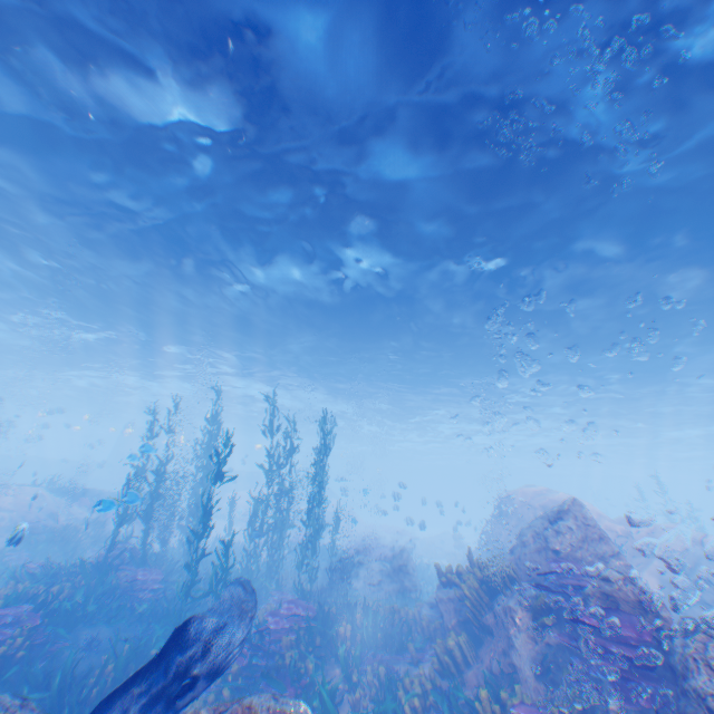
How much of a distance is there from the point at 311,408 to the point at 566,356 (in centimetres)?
2500

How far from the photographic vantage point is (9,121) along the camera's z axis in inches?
366

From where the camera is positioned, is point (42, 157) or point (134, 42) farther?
point (42, 157)

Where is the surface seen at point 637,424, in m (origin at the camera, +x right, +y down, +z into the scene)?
(26.26, 6.32, 33.41)

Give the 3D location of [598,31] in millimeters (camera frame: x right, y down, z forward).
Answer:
(4493, -6049, 6641)

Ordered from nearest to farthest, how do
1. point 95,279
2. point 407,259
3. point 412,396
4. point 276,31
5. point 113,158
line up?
point 276,31
point 113,158
point 407,259
point 95,279
point 412,396

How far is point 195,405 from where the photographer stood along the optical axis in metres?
41.2

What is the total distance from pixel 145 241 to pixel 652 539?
77.3 feet

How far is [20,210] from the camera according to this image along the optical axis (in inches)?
491

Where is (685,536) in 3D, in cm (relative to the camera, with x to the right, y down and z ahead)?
(1327, 723, 1441)

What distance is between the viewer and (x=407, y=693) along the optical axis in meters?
7.29

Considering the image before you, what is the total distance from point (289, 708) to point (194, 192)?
12255 mm

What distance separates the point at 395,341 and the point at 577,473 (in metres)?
76.0

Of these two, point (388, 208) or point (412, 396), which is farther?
point (412, 396)

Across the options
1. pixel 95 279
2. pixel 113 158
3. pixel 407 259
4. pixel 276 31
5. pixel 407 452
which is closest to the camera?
pixel 276 31

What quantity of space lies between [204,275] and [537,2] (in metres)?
13.6

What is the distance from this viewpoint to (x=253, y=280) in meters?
15.5

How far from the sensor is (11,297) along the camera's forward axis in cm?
1888

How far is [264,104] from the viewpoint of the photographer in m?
8.38

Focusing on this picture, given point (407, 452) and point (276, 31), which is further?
point (407, 452)

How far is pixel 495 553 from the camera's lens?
1875 cm

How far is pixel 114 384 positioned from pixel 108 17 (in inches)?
1370

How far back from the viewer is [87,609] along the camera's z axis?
31.4 feet
